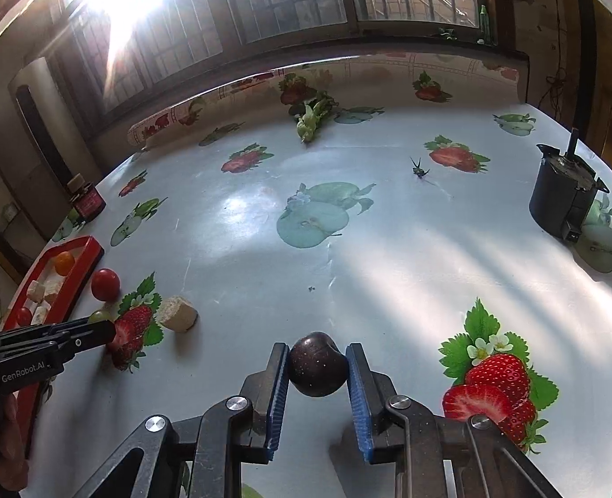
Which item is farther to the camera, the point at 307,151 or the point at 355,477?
the point at 307,151

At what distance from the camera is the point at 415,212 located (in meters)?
0.212

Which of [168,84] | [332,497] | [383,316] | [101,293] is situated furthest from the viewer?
[168,84]

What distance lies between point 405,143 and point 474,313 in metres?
0.235

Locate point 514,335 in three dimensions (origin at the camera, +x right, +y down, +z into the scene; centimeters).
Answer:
(12.4, 4.7, 12.1)

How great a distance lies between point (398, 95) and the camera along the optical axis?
0.439m

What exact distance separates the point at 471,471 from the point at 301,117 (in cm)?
45.9

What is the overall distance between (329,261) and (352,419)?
0.358 ft

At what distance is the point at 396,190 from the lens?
0.781 feet

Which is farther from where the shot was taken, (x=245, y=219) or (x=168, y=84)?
(x=168, y=84)

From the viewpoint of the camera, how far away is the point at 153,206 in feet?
1.115

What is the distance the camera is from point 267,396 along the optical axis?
7.6 cm

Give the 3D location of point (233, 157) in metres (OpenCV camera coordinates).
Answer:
(-0.106, -0.135, 0.376)

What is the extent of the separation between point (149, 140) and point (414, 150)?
24.33 inches

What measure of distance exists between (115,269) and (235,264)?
170 mm

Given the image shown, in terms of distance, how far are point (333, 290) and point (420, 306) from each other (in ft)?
0.187

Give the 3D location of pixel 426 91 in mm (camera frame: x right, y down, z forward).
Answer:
(227, -313, 430)

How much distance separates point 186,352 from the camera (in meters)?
0.165

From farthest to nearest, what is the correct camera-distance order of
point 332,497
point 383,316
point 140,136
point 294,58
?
point 294,58, point 140,136, point 383,316, point 332,497

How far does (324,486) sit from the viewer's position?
0.094 metres

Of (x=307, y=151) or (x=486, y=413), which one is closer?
(x=486, y=413)

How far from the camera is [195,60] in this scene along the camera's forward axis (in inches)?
50.49

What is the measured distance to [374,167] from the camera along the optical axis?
0.893 feet
